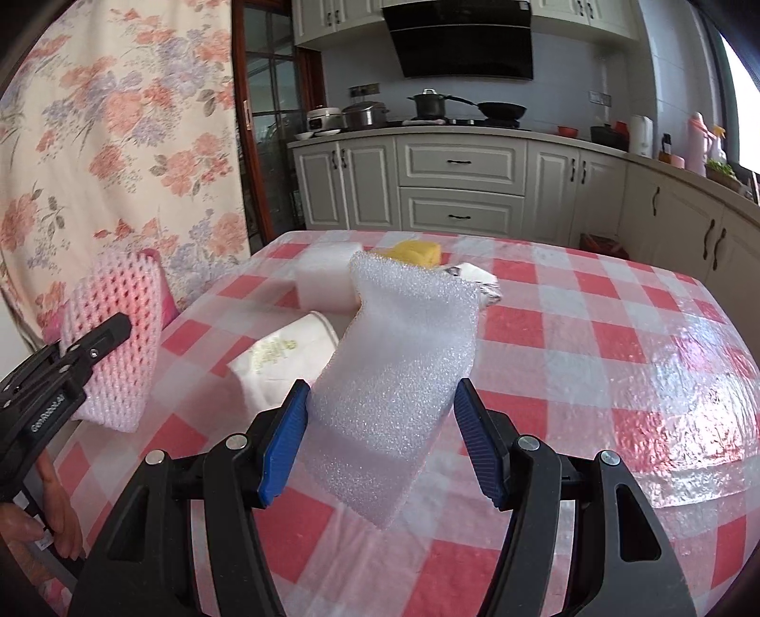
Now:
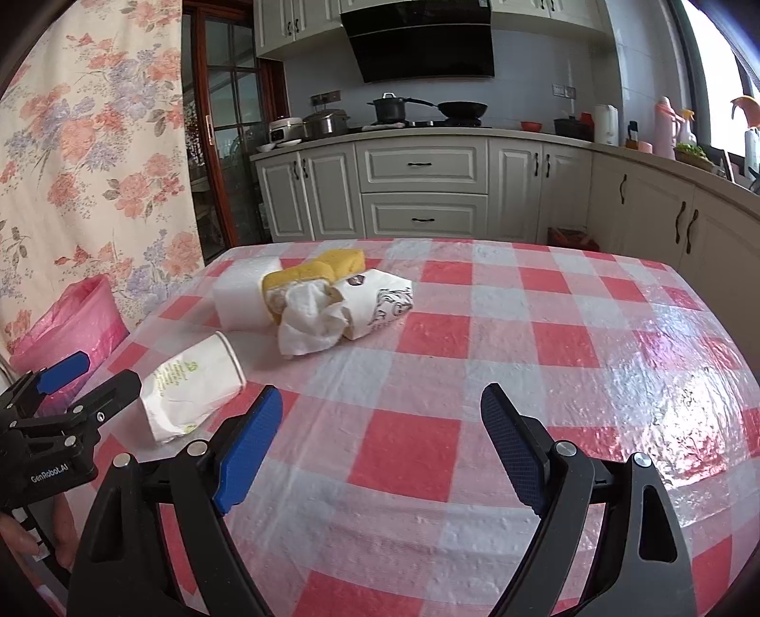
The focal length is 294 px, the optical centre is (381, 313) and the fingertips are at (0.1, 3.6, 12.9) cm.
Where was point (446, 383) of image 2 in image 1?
[530, 368]
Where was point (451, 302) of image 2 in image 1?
[522, 298]
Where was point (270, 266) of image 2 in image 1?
[356, 251]
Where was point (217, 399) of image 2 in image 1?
[315, 378]
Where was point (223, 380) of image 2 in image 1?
[322, 360]
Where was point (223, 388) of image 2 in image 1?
[322, 368]
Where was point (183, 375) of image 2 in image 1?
[281, 353]
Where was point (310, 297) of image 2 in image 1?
[409, 283]
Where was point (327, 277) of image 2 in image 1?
[420, 266]
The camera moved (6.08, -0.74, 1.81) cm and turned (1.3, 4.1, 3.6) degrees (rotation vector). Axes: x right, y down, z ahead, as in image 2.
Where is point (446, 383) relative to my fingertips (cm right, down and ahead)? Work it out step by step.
Same point in image 1: (530, 368)
Lens distortion: too large to triangulate
Depth ≈ 20.0 cm
Right of the camera ≈ 4.5 cm
Down from the camera ≈ 4.9 cm
From the fingertips = (right, down, depth) - fingertips = (4.5, 4.9, 20.0) - (0.1, 3.6, 12.9) = (4.4, 1.3, 7.1) cm
Between the fingers? no
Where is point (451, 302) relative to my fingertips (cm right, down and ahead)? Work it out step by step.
Same point in image 1: (522, 298)
Lens distortion: too large to triangulate
Depth ≈ 28.1 cm
Right of the camera = (x - centre x) · depth / focal length = (451 - 381) · 28.1 / 294 = 6.7 cm
Down from the camera = (y - centre y) · depth / focal length = (302 - 313) · 28.1 / 294 = -1.1 cm
From the fingertips = (right, down, depth) - fingertips = (6.7, -1.1, 28.1) - (0.1, 3.6, 12.9) = (6.6, -4.7, 15.2) cm
Between the fingers? no
